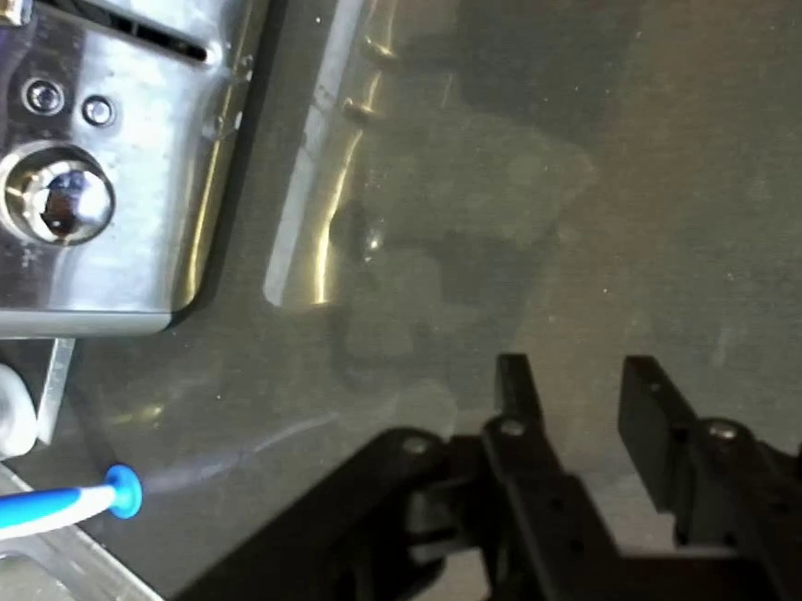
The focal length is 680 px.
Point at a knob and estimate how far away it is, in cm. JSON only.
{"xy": [57, 187], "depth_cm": 24.0}
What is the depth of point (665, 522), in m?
0.253
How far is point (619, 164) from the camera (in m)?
0.254
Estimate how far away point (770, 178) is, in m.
0.231
